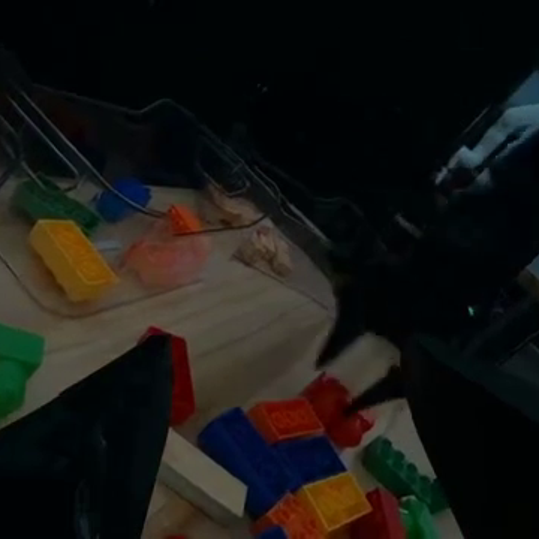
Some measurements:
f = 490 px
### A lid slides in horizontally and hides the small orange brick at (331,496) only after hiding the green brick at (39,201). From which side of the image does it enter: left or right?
left

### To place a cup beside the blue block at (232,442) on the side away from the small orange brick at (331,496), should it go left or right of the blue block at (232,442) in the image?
left

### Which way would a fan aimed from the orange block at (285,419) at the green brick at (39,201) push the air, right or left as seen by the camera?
left

